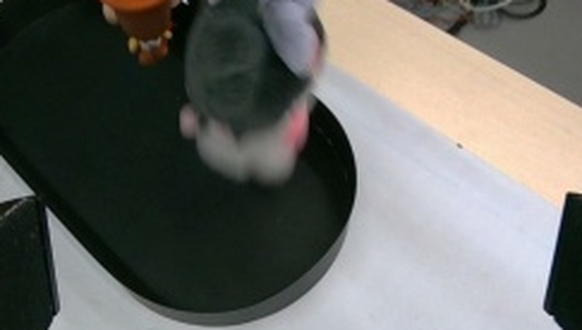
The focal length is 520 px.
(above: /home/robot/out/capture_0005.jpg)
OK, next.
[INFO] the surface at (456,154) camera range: 0.322 m
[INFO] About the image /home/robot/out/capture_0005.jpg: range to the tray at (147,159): 0.323 m
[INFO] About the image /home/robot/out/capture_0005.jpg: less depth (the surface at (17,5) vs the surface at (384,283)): The surface at (384,283)
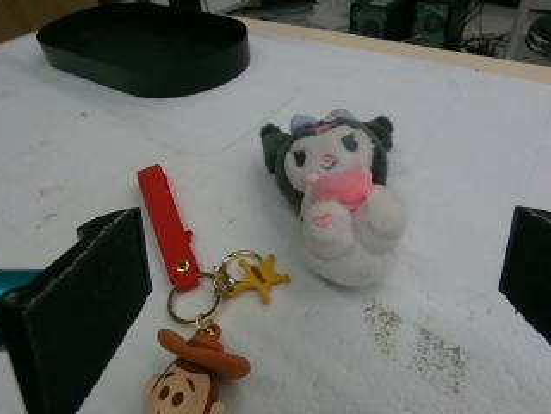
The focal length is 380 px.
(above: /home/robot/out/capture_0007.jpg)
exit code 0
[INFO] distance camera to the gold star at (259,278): 0.201 m
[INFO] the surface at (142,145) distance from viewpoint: 0.311 m
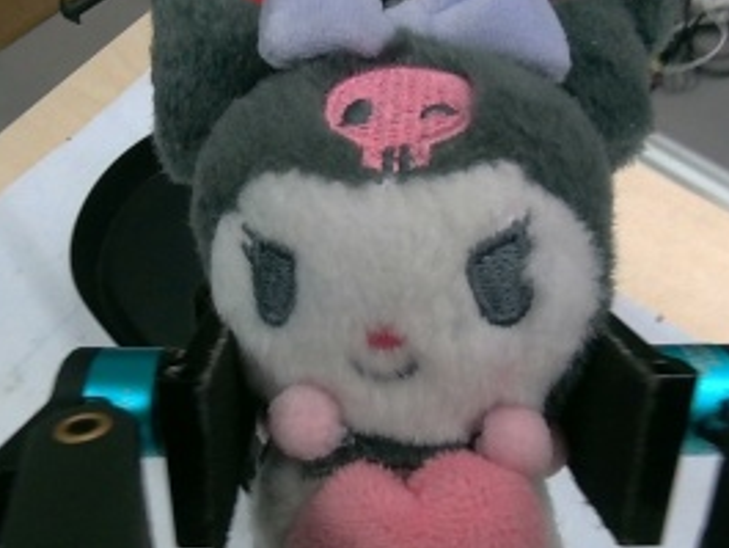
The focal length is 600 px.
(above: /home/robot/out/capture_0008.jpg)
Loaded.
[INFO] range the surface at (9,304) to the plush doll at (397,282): 0.386 m
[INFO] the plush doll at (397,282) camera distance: 0.074 m
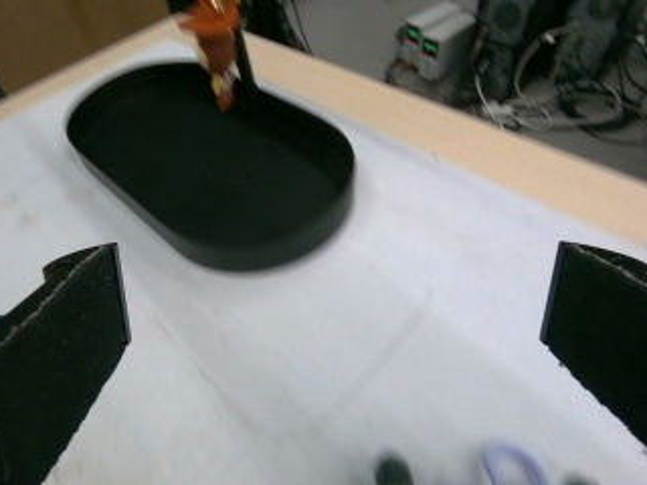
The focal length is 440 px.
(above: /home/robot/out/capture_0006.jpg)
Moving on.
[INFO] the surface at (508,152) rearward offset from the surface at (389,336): 0.129 m
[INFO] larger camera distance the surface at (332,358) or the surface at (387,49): The surface at (387,49)
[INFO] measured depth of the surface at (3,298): 0.295 m
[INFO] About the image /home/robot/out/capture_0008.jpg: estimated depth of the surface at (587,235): 0.078 m
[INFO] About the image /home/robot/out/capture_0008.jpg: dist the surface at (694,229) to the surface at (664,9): 0.293 m
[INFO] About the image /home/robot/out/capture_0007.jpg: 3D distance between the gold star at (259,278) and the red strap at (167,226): 0.064 m
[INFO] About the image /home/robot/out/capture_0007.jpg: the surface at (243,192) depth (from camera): 0.256 m
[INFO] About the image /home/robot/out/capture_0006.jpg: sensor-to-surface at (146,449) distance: 0.226 m
